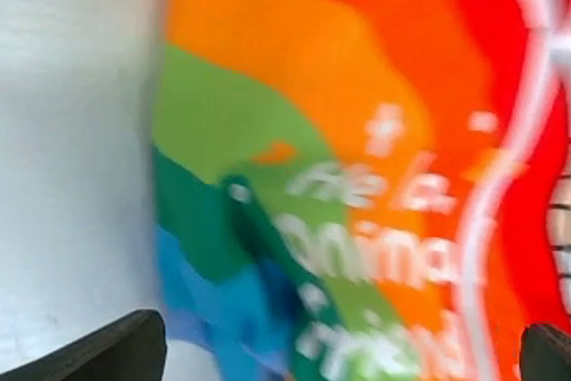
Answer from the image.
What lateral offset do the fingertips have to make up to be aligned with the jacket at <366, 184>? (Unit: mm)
Right 5 millimeters

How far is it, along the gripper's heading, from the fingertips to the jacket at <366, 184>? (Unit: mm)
Roughly 106 millimeters

